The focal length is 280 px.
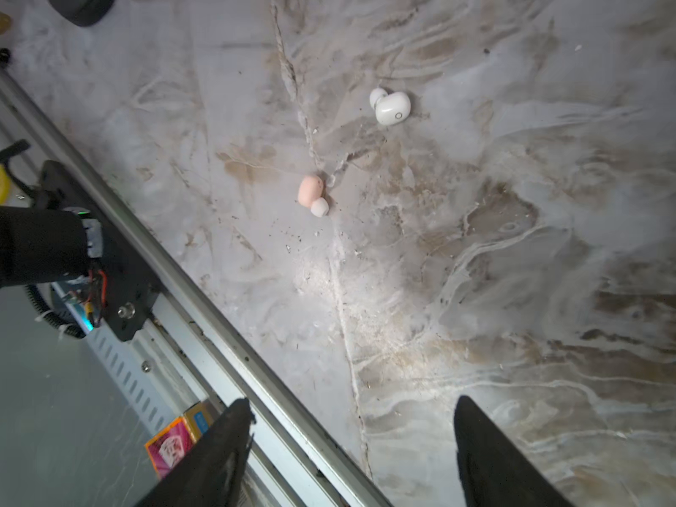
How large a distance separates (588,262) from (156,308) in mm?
328

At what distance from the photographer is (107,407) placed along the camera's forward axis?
301mm

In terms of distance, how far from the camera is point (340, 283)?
0.649 ft

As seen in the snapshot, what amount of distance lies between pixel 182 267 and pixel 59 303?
19.1cm

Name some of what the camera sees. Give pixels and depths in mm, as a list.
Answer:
- pink earbud [311, 189]: 191 mm
- marbled table [567, 263]: 145 mm
- white earbud [388, 107]: 167 mm

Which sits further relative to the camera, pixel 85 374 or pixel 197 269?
pixel 85 374

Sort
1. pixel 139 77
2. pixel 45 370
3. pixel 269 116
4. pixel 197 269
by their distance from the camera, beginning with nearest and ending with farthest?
1. pixel 269 116
2. pixel 197 269
3. pixel 139 77
4. pixel 45 370

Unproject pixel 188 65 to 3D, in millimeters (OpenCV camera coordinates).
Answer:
(-126, -150, 247)

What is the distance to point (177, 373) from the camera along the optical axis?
0.26 m

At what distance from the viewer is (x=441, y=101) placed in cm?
16.7

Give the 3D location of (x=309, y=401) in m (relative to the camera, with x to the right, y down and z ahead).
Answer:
(-0.020, 0.102, 0.210)

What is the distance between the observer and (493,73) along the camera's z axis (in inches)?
6.13

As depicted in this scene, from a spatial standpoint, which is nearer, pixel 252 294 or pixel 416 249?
pixel 416 249

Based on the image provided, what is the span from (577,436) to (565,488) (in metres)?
0.03

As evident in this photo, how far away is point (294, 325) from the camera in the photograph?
0.21 meters

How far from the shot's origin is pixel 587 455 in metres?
0.14

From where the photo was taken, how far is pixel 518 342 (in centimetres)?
15.5

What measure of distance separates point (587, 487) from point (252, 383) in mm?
220
